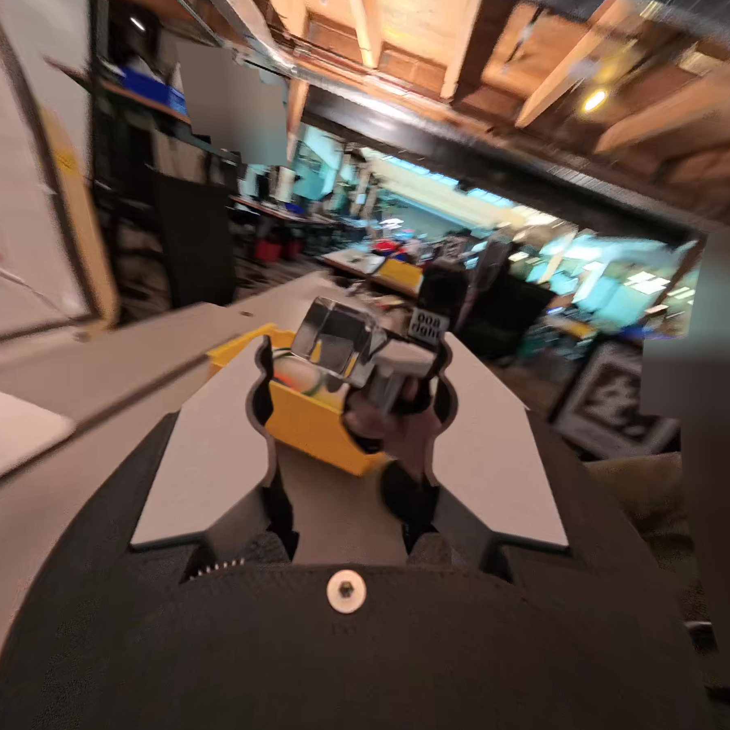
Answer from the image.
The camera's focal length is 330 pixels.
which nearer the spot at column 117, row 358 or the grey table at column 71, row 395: the grey table at column 71, row 395
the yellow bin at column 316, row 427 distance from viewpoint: 0.48m
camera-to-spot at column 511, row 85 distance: 4.78m
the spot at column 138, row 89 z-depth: 1.81m
